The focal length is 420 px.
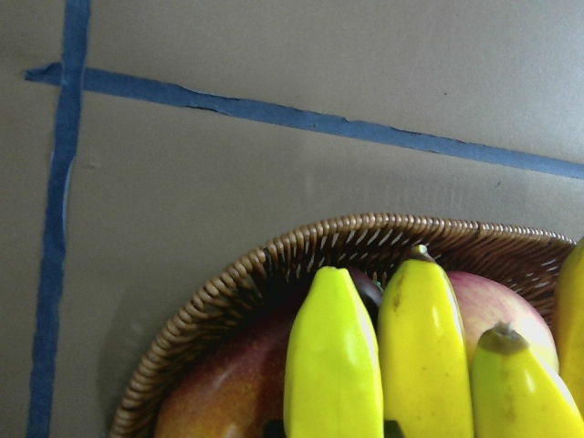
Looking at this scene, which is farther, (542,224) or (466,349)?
(542,224)

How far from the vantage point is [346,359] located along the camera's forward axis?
0.419 feet

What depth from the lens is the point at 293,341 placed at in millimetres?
139

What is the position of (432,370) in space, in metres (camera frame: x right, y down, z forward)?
(0.048, 0.052, 0.145)

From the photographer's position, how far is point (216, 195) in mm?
208

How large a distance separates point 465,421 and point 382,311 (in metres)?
0.045

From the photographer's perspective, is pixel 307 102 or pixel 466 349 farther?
pixel 307 102

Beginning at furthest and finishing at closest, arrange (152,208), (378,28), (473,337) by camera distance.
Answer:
(378,28) > (152,208) > (473,337)

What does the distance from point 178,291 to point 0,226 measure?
8.1 centimetres

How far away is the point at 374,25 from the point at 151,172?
5.48 inches

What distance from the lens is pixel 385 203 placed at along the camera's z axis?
0.790ft

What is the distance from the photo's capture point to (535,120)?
27.0 centimetres

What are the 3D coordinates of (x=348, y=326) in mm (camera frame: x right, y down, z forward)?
(17, 34, 133)

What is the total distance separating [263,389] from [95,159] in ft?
0.402

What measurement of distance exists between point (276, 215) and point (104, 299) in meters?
0.091

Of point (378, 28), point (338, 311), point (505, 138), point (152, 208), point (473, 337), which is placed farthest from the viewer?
point (505, 138)

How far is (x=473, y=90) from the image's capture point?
0.251 meters

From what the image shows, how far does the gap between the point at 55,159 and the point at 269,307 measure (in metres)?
0.113

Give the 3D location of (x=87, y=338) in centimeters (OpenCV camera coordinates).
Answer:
(-9.6, 5.6, 19.6)

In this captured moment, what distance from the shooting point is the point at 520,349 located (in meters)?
0.149

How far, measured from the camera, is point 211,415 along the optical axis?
156mm

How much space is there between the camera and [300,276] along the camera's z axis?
0.208 metres

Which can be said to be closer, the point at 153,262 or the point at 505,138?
the point at 153,262
